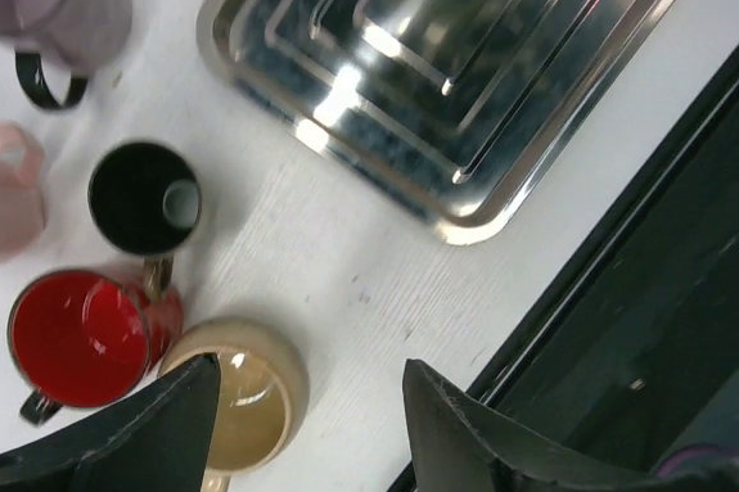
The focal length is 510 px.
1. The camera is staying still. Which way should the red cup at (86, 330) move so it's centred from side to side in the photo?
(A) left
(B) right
B
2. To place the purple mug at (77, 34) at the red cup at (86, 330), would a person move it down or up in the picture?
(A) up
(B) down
B
